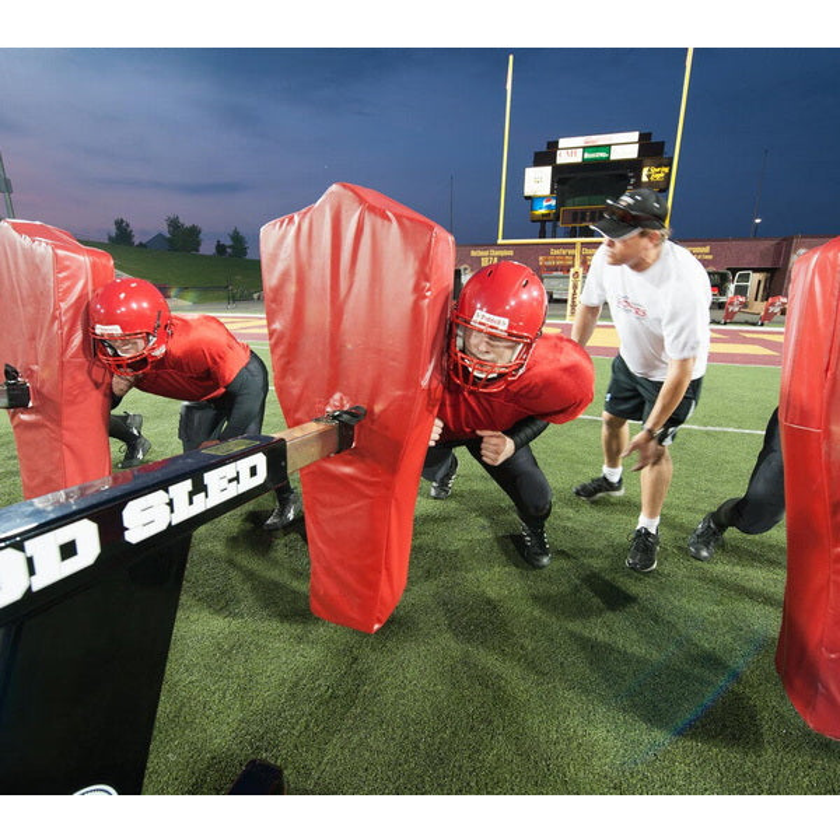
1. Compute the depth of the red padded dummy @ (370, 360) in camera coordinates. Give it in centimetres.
146.5cm
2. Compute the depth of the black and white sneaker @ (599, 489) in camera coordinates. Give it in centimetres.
281.3cm
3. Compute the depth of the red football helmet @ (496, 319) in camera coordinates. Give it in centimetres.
147.7cm
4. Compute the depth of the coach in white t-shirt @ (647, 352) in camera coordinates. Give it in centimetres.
234.8cm
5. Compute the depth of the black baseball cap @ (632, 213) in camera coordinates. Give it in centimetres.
203.3cm
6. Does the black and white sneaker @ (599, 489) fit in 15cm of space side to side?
Yes
